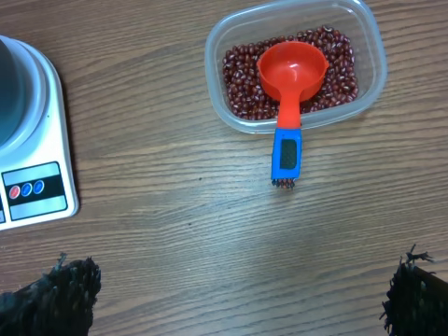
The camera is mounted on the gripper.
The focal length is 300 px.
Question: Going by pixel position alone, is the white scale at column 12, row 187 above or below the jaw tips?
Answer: above

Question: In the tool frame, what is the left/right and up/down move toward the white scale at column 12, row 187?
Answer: left: 263 mm, then down: 88 mm

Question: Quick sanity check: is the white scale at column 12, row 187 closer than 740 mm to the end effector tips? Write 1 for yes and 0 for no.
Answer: 1

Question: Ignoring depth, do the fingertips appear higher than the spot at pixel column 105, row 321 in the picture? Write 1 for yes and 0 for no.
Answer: 1

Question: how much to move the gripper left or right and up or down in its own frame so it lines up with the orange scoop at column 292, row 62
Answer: right: 45 mm, then up: 39 mm

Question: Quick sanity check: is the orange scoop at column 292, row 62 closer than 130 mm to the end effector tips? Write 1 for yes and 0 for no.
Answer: 0

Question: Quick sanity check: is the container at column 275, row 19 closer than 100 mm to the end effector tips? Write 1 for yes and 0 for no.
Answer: 0

